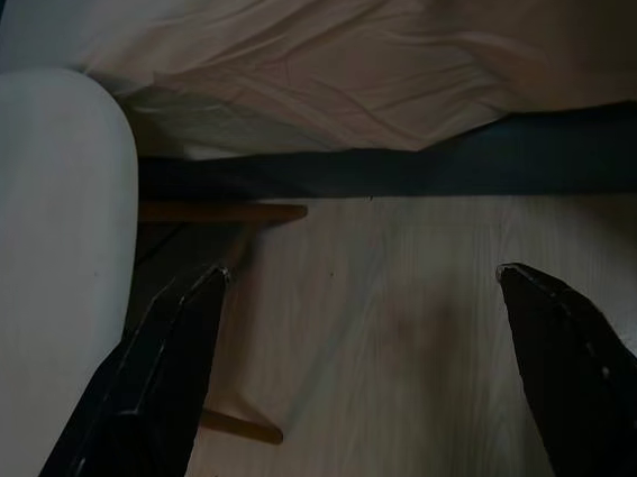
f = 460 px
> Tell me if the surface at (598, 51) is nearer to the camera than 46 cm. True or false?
true
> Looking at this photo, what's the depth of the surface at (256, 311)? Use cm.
76 cm
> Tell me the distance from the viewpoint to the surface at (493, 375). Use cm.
55 cm
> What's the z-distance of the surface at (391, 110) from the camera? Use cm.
40 cm
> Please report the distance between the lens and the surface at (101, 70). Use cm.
45 cm
